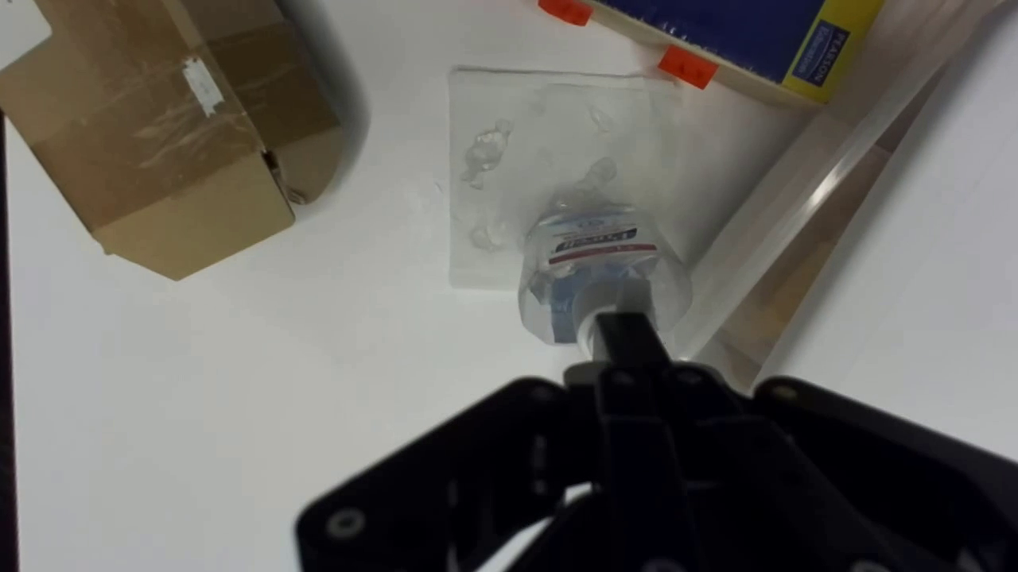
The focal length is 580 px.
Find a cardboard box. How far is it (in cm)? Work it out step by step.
Position in the image: (164, 106)
Endpoints: (46, 169), (299, 46)
Span in pixels = √((299 − 46)² + (169 − 46)²) = 281 px
Actual span ≈ 14.1 cm
Distance = focal length × actual span / span in pixels = 580 × 14.1 / 281 = 29.1 cm
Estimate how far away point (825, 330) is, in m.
0.219
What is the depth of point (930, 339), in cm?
21.9
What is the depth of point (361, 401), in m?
0.388
